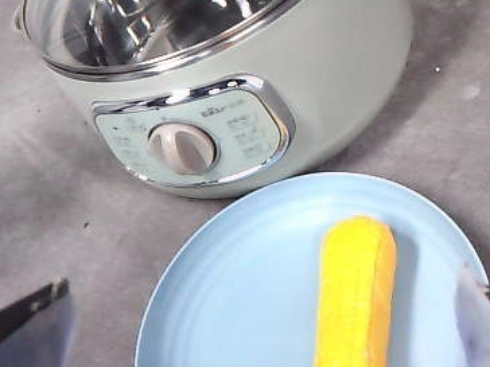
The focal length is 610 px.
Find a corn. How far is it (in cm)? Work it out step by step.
Position in the image: (360, 257)
Endpoints: (316, 344), (386, 349)
Span in pixels = √((386 − 316)² + (349 − 344)²) = 70 px
True span ≈ 3.5 cm
Distance from the camera = focal length × true span ÷ span in pixels = 610 × 3.5 ÷ 70 = 30.5 cm
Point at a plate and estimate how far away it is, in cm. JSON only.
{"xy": [228, 328], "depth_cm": 36.5}
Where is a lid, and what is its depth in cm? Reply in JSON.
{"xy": [127, 2], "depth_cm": 47.3}
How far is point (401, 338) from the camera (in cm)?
32.3
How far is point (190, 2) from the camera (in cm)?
50.1
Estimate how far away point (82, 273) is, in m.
0.442
